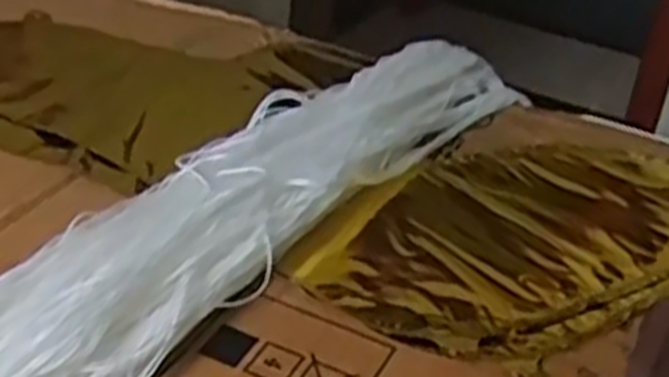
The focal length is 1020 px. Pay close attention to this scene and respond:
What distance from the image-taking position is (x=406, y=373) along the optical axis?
364mm

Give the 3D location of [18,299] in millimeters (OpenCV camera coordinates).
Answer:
(-104, 36, 337)

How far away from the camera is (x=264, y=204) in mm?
410

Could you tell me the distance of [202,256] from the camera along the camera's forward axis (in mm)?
382

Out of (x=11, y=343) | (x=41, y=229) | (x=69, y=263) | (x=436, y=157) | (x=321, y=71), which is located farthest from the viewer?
(x=321, y=71)

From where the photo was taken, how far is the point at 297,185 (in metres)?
0.422

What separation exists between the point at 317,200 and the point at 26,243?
11.7 cm

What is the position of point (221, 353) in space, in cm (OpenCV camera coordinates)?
(-4.0, 5.9, 36.5)

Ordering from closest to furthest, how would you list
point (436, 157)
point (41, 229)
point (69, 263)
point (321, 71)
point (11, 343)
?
point (11, 343)
point (69, 263)
point (41, 229)
point (436, 157)
point (321, 71)

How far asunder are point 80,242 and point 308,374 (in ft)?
0.310

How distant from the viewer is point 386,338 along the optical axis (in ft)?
1.248

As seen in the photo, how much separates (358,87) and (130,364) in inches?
8.52

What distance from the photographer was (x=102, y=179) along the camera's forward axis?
448mm

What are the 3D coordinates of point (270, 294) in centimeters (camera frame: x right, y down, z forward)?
(-2.5, 4.1, 39.4)

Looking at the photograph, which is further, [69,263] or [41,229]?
[41,229]

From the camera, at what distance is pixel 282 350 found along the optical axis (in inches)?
14.54

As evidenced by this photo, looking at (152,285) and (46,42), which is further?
(46,42)

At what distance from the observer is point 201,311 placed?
0.362 meters

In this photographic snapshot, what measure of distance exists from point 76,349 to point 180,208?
0.283 ft

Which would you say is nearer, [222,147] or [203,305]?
[203,305]

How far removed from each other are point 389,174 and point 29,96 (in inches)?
7.38

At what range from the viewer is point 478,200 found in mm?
484

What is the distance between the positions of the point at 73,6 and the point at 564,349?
0.396m
